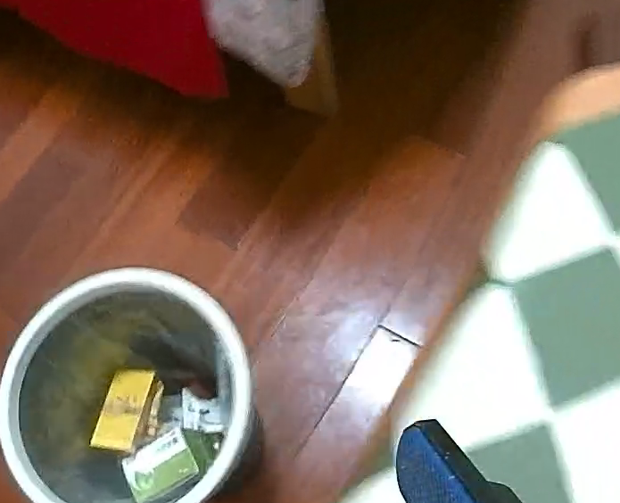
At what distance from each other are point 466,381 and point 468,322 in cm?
3.5

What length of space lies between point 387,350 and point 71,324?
1.345 ft

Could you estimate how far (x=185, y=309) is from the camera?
518mm

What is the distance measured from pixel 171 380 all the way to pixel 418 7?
0.846 m

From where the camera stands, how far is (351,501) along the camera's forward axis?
0.262 m

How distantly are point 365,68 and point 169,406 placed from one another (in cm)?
67.4

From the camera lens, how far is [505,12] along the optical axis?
995 millimetres

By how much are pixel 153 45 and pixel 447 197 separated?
1.723ft

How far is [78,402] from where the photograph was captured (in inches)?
22.45

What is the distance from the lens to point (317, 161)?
2.912ft

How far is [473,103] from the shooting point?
2.946 feet

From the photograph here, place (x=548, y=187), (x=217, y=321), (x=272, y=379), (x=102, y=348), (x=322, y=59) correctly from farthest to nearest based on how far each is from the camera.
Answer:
(x=322, y=59) → (x=272, y=379) → (x=102, y=348) → (x=217, y=321) → (x=548, y=187)

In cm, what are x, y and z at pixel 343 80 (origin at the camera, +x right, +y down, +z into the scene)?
(7.1, -30.4, 96.1)

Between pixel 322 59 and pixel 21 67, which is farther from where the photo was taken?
pixel 21 67

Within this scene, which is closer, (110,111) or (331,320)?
(331,320)

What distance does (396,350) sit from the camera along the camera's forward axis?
0.729m

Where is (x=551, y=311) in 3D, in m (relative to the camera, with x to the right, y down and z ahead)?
(0.135, 0.031, 0.282)

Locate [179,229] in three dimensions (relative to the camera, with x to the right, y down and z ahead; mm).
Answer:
(-208, -35, 865)

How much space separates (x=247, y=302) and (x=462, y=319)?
52.5 cm

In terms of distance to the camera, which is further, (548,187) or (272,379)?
(272,379)

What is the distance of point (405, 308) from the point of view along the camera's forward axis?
0.754m

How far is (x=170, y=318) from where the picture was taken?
0.553 meters

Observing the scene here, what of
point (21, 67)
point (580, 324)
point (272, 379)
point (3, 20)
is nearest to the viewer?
point (580, 324)
